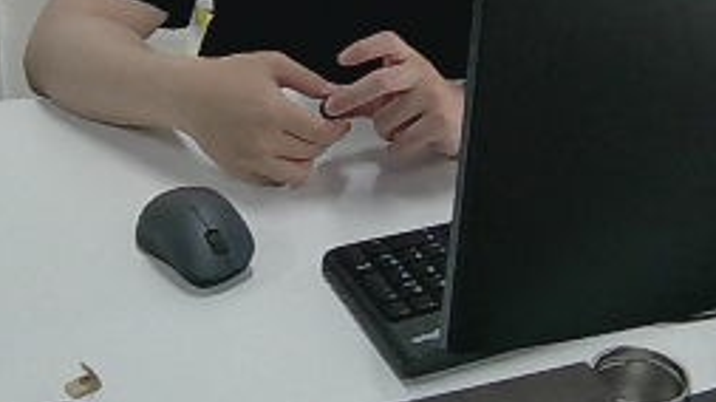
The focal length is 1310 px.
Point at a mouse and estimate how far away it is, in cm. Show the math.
Location: (193, 227)
Edge pixels: (168, 264), (228, 204)
Span in the image = √((228 − 168)² + (264 − 204)²) = 85 px
Physical span ≈ 6.1 cm
Depth = focal length × physical span / span in the image = 1310 × 6.1 / 85 = 94.0 cm
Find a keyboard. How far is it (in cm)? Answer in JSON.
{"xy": [389, 278], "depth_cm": 88.4}
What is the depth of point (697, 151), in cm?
59.6
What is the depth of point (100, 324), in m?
0.867
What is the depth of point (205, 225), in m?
0.919
